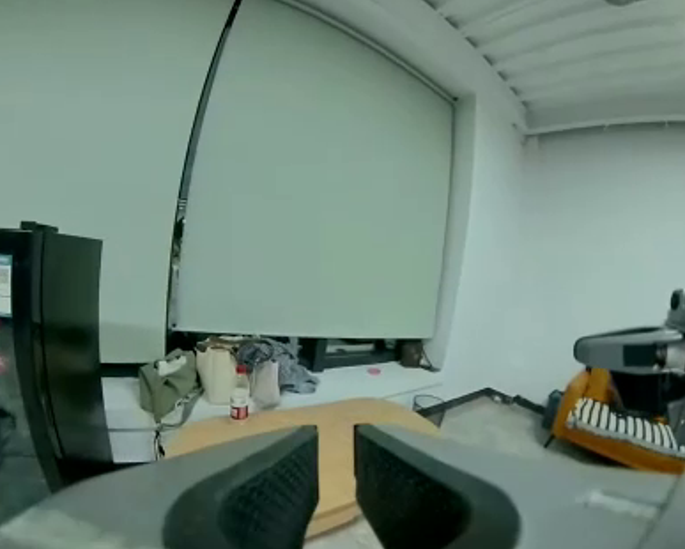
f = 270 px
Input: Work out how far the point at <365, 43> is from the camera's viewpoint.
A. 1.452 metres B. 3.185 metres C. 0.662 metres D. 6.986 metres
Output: A
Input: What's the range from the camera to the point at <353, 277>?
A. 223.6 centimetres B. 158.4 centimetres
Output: B
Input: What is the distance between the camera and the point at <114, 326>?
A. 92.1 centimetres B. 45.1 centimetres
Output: A
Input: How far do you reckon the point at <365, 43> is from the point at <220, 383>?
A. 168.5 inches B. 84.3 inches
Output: B
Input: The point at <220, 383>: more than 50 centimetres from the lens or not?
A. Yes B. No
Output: A
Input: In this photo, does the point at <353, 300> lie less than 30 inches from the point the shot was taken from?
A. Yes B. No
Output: B
